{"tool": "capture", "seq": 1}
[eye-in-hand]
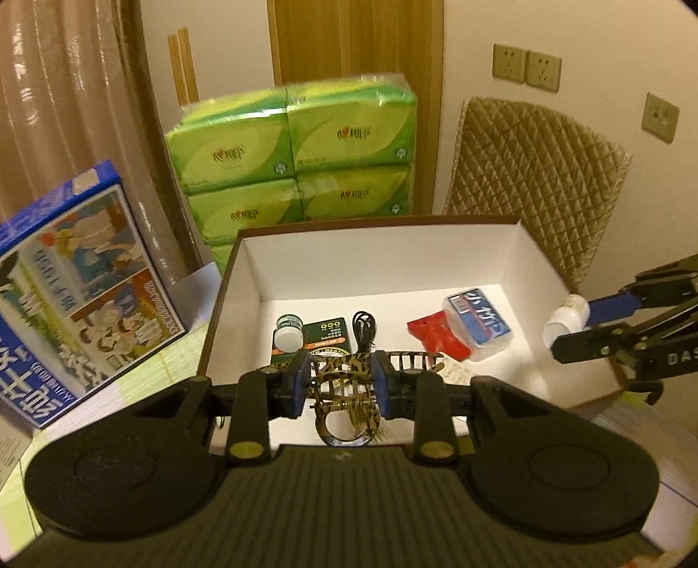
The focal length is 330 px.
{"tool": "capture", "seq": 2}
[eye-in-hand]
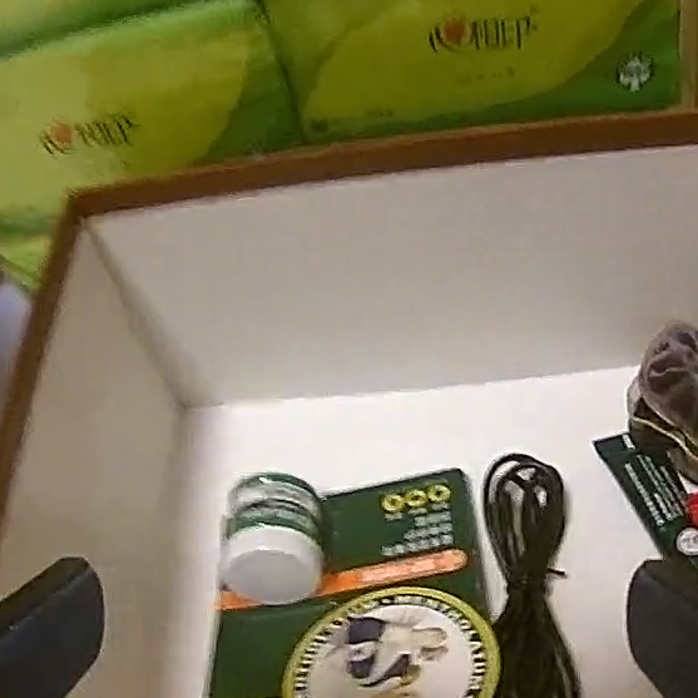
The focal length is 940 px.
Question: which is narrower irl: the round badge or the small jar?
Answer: the small jar

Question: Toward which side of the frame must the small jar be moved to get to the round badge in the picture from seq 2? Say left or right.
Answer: right

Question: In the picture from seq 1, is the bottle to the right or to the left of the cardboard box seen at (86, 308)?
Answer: right

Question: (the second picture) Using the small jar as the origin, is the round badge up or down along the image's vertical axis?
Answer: down

